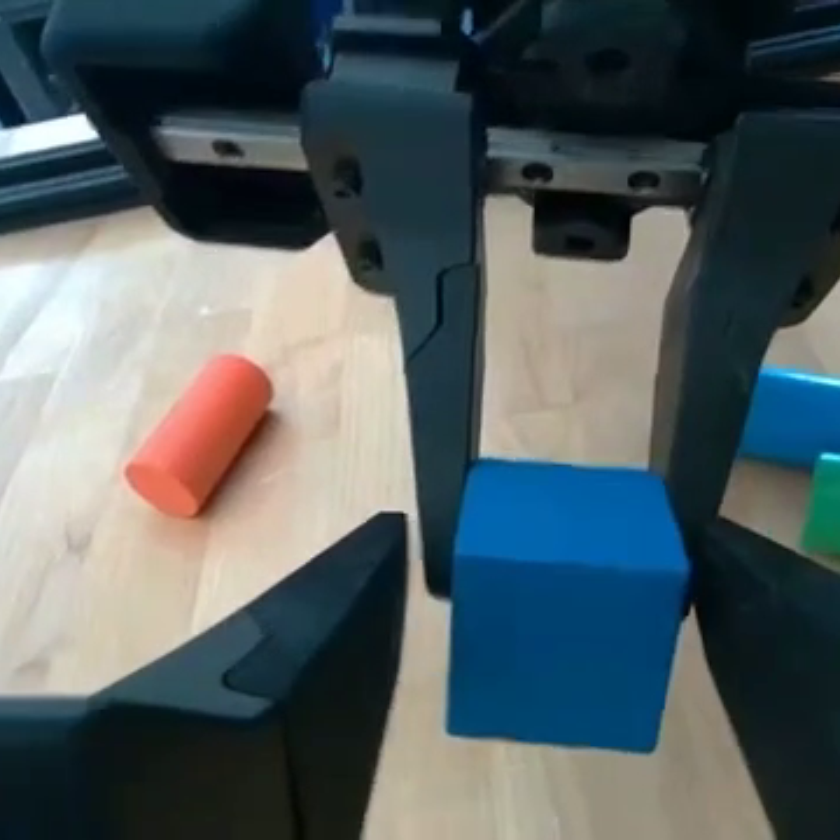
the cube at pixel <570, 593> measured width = 29 millimeters
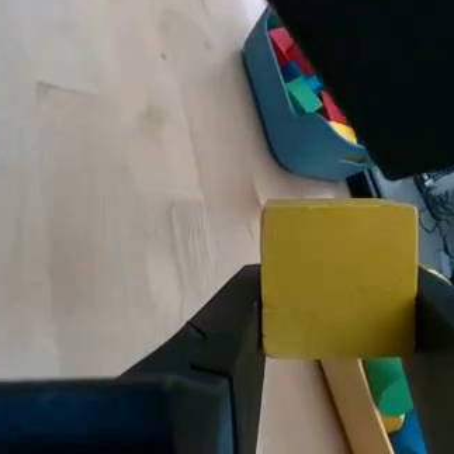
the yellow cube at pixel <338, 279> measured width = 30 millimeters
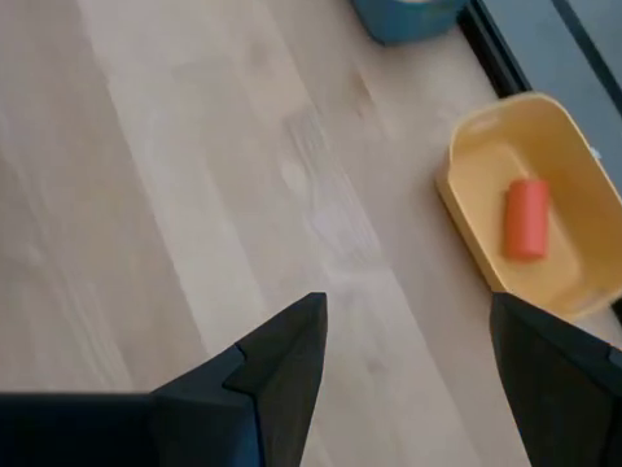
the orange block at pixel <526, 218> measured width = 32 millimeters
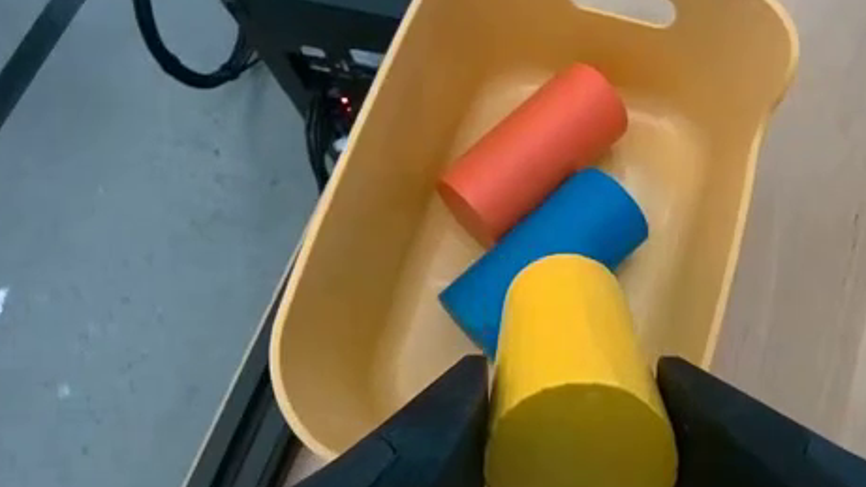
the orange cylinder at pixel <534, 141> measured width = 25 millimeters
